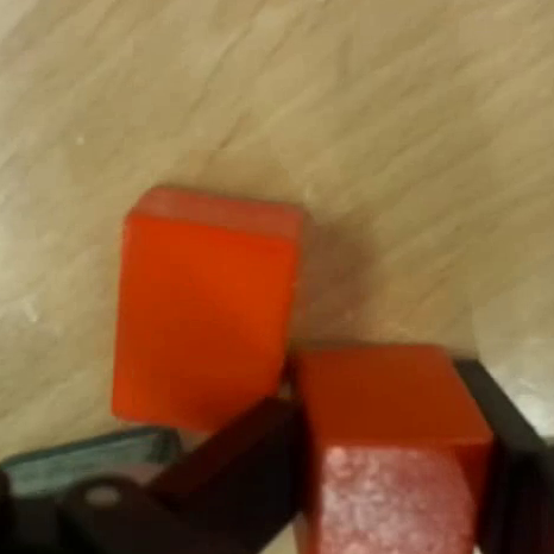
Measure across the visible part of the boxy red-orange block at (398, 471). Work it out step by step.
Real span ≈ 2.8 cm
Endpoints: (312, 473), (487, 470)
Span in the image = √((487 − 312)² + (473 − 470)²) = 175 px
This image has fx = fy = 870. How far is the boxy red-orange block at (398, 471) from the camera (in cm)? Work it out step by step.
Depth = focal length × real span / span in the image = 870 × 2.8 / 175 = 13.9 cm
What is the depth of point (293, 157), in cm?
15.2
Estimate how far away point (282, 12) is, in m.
0.142
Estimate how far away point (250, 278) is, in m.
0.140
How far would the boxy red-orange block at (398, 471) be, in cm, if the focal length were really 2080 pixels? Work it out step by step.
Depth = focal length × real span / span in the image = 2080 × 2.8 / 175 = 33.3 cm
